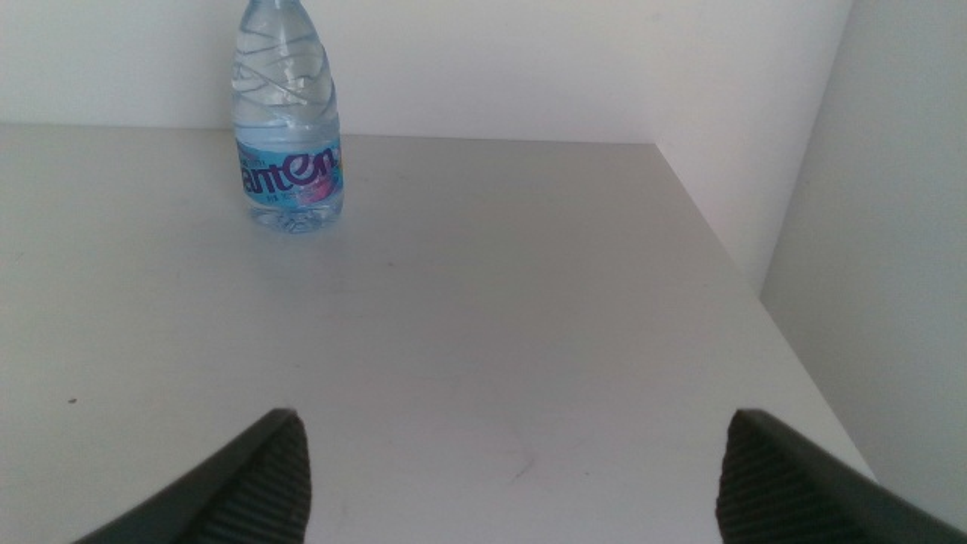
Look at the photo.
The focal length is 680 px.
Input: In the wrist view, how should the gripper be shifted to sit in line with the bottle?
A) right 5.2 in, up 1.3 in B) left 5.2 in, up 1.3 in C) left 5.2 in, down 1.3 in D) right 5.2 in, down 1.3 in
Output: B)
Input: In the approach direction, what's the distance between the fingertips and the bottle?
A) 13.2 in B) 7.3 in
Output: A)
